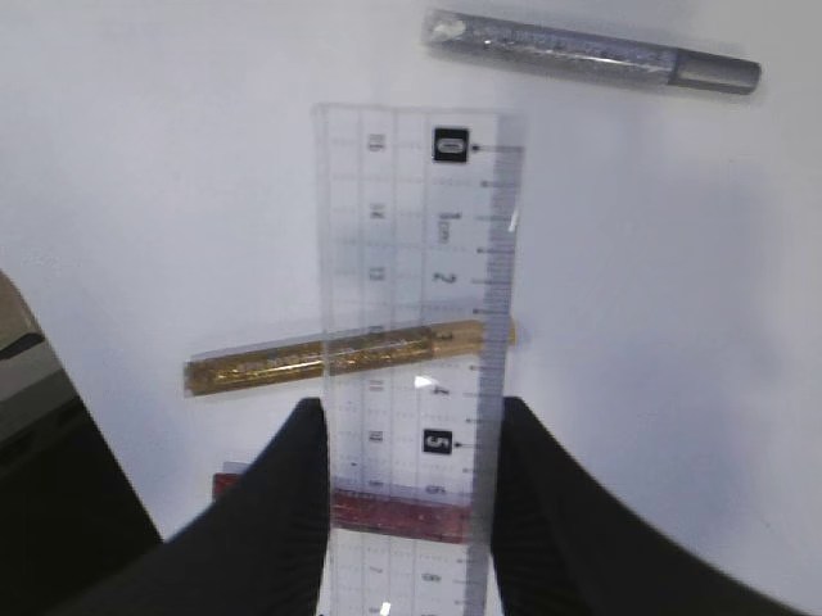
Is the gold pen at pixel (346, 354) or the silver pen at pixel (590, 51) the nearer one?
The gold pen
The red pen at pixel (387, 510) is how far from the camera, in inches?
4.6 inches
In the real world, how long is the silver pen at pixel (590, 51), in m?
0.130 meters
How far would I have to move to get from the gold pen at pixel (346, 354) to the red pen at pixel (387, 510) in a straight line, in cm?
3.2 centimeters
